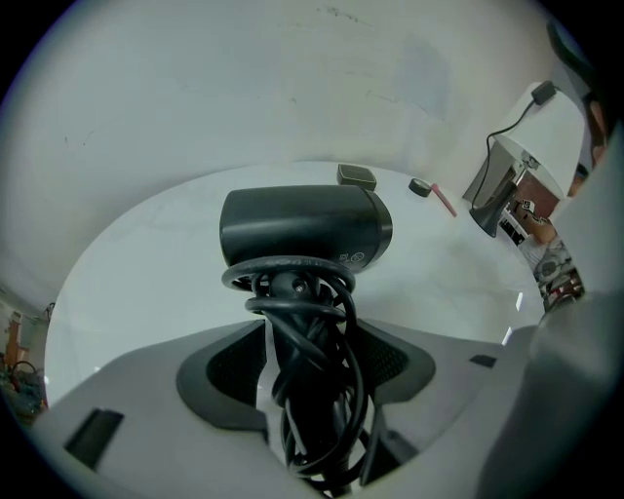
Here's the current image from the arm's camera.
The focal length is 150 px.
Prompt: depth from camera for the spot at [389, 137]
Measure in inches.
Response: roughly 11.6 in

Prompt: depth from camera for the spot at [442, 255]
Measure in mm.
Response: roughly 172 mm

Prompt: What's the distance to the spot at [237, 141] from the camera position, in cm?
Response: roughly 23.1 cm

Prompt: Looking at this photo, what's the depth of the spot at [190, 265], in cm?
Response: roughly 13.6 cm

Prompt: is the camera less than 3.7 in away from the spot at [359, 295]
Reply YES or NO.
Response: NO

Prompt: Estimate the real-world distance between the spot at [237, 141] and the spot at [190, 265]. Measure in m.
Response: roughly 0.247 m

